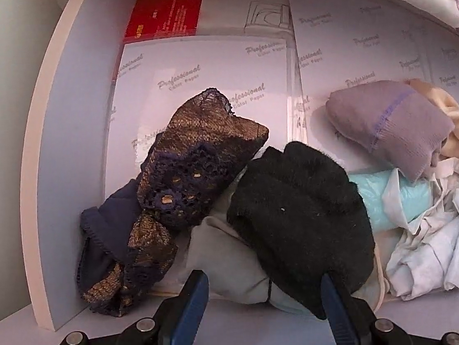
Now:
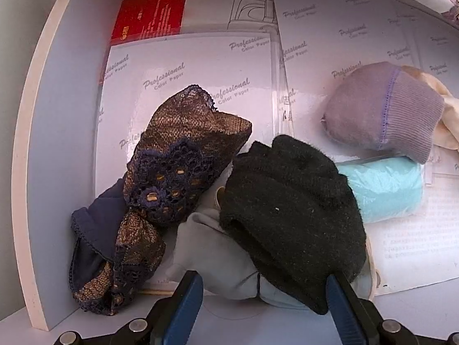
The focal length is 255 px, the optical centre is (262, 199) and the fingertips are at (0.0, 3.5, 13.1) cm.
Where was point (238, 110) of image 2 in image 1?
[253, 114]
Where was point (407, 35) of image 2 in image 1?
[419, 46]
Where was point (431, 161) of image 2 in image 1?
[441, 170]
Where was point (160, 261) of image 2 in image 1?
[171, 264]
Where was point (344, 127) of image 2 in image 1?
[355, 135]
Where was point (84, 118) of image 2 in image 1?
[96, 116]
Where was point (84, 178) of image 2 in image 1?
[95, 177]
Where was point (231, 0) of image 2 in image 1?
[247, 4]
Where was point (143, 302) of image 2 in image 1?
[151, 303]
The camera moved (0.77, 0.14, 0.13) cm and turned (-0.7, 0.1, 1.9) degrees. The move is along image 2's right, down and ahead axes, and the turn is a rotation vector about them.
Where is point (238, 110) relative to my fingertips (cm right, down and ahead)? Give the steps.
In image 1: (253, 114)
Lens distortion: small
Without the rotation = (253, 114) rotated by (0.7, -0.1, -1.9) degrees = (250, 111)
Parallax in x = 250 - 238 = 12 px
Pixels from centre = 250 - 262 = -12 px
Depth = (focal length * move right - pixels from centre * move ahead) / parallax = (255 * 0.77 - (-12) * 0.13) / 12 = (196.35 - (-1.56)) / 12 = 197.91 / 12 = 16.5 cm
Right of the camera ≈ -1.7 cm
Down from the camera ≈ -6.0 cm
From the fingertips = (right, down, depth) - fingertips = (-1.7, -6.0, 16.5) - (0.0, 3.5, 13.1) = (-1.7, -9.5, 3.4) cm
Would closing now pinch that exact spot? no
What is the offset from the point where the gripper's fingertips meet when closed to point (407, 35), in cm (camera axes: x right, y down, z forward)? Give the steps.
In image 1: (419, 46)
Lens distortion: too large to triangulate
Depth by eye ≈ 17.2 cm
Right of the camera ≈ 13.5 cm
Down from the camera ≈ -15.2 cm
From the fingertips = (right, down, depth) - fingertips = (13.5, -15.2, 17.2) - (0.0, 3.5, 13.1) = (13.5, -18.7, 4.1) cm
Would closing now pinch that exact spot? no
